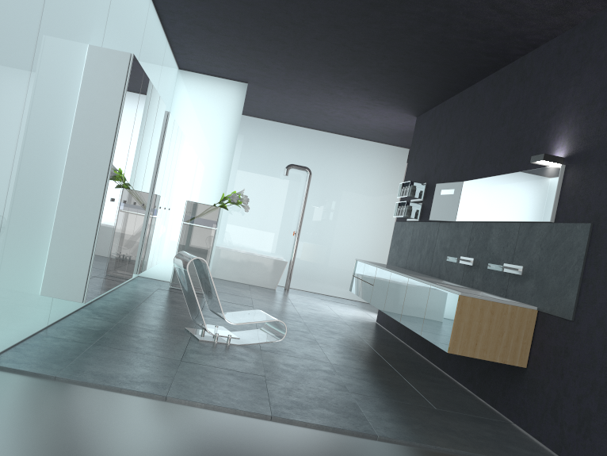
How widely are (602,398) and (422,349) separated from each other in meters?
4.59

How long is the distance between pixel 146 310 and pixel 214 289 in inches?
67.3

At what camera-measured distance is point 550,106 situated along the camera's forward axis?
280 inches

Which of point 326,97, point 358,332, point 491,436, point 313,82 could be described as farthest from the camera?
point 326,97

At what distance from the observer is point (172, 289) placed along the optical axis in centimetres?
1146

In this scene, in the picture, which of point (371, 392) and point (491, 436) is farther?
point (371, 392)

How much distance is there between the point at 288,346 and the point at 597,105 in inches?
164

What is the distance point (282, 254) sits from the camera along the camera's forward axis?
1653 centimetres

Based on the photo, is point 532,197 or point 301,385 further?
point 532,197

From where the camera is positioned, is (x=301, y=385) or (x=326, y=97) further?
(x=326, y=97)

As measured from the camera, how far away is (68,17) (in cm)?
528

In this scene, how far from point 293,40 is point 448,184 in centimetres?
286

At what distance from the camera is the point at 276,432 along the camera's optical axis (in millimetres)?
4706

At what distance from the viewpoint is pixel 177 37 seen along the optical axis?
10.3 m

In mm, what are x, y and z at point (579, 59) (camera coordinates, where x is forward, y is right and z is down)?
(6660, 2555, -1557)

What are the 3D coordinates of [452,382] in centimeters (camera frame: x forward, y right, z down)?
(803, 169, 175)

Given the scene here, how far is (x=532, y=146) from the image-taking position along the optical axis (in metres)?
7.36

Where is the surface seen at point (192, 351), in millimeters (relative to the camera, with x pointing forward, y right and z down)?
(6725, -1074, 1193)

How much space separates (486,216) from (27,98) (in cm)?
531

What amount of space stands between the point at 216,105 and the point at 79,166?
22.1 feet

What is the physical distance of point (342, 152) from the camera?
655 inches

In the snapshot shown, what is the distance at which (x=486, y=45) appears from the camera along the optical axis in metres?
7.99

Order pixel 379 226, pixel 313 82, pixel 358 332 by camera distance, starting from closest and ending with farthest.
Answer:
pixel 358 332, pixel 313 82, pixel 379 226
